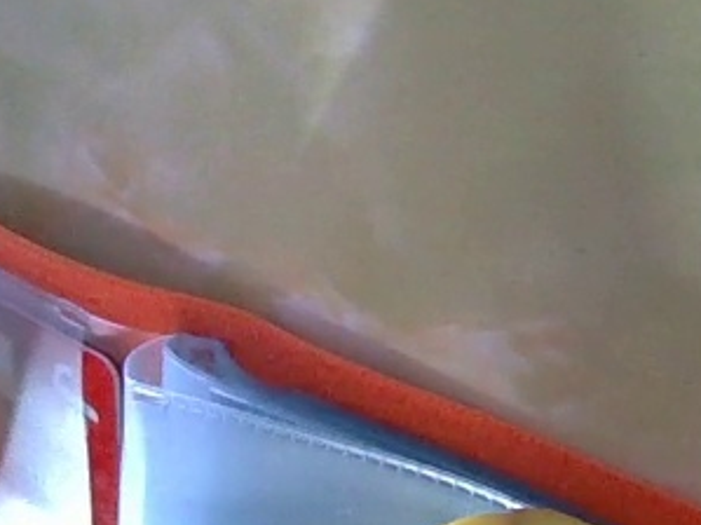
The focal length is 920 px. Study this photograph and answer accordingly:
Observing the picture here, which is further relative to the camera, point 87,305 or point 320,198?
point 87,305

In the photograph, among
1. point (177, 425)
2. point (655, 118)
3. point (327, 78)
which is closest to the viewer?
point (655, 118)

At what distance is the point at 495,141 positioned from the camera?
0.303 feet

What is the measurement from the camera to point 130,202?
5.15 inches

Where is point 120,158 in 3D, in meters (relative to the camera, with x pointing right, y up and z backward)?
(-0.031, 0.014, -0.130)

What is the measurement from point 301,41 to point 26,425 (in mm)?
81

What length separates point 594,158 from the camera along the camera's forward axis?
0.086 metres

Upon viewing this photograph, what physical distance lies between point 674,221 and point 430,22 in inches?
1.29

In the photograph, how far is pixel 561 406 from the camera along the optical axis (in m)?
0.095

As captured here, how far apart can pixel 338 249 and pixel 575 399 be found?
0.033 meters

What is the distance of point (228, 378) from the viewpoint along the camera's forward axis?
121 mm

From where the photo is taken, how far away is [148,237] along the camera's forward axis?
13.0 centimetres

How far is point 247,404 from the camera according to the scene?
11.8cm

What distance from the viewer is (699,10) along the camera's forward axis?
0.249 ft

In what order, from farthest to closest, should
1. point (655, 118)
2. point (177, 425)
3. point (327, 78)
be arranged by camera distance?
point (177, 425) → point (327, 78) → point (655, 118)

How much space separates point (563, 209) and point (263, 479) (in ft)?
0.180

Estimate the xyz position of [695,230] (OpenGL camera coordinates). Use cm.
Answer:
(3.2, 0.3, -8.1)

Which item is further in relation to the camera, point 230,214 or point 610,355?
point 230,214

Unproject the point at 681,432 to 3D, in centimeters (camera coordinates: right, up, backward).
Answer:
(3.2, -1.7, -8.7)

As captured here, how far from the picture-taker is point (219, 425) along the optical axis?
0.122m

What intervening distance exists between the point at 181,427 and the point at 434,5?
6.6 cm
